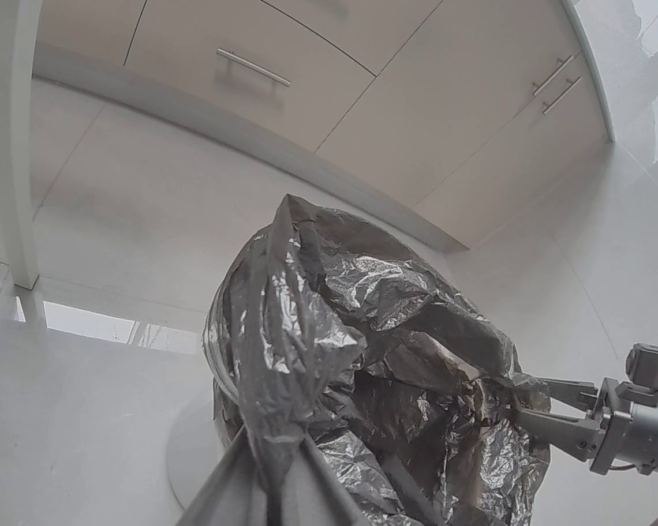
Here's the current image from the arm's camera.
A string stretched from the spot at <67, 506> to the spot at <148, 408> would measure 14.1 centimeters.
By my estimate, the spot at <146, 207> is 42.7 centimeters from the camera.
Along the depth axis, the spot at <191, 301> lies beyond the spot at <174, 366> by 6.8 centimeters.
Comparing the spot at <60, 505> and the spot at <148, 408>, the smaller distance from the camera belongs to the spot at <60, 505>.
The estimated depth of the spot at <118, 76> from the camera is 45.4 centimeters.
